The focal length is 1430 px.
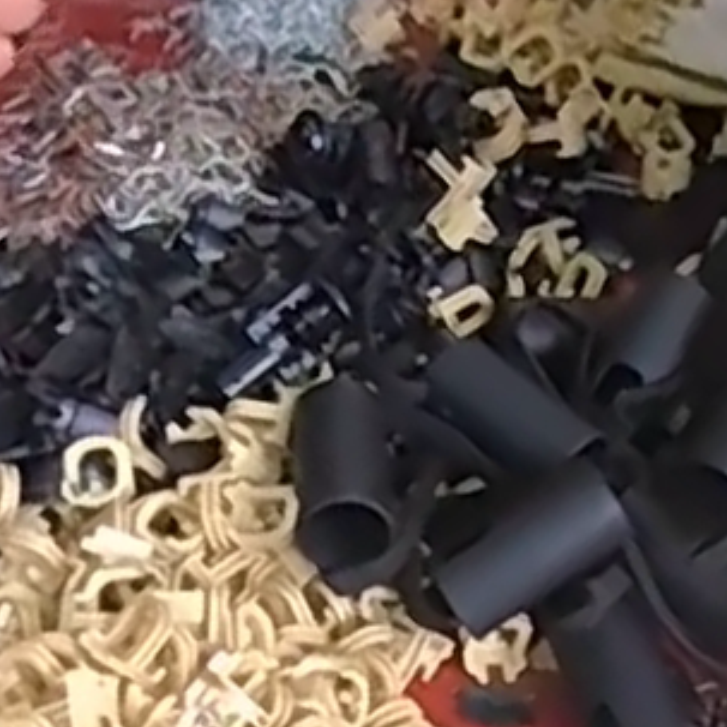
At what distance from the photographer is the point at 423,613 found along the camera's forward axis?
1.483 ft

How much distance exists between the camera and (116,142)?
2.037 feet

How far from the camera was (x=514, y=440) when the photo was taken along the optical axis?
0.465 meters

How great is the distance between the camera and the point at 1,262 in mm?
560

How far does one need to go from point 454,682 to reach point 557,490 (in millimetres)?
75

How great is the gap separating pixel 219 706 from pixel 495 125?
283 millimetres

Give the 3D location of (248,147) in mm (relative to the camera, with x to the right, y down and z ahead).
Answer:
(-47, -90, 618)

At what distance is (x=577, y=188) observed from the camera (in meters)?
0.599

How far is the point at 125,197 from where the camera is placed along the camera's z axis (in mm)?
580

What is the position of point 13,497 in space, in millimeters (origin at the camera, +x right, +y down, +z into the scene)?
(-112, 44, 466)

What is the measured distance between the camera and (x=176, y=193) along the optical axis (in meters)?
0.582

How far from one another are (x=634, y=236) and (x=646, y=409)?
0.421 feet

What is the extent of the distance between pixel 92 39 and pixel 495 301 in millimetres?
261

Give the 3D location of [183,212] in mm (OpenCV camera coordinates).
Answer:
(-69, -58, 575)

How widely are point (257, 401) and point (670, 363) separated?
0.142 meters

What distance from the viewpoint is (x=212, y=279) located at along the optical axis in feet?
1.794

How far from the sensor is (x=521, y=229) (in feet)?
1.867
